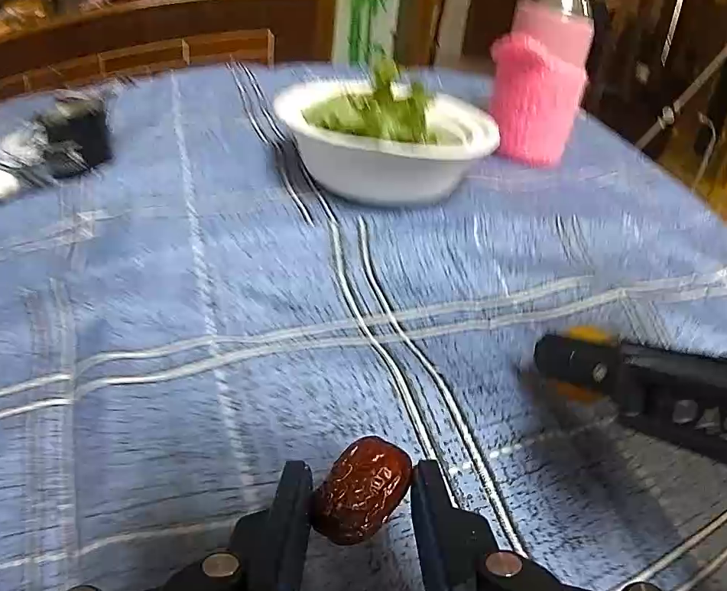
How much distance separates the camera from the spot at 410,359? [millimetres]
201 mm.

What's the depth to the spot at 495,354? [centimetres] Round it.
21 cm.

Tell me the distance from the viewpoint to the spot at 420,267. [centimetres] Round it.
25 cm.

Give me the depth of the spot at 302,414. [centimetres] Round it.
17 cm.

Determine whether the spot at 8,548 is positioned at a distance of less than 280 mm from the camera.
Yes.

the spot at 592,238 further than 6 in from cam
Yes.

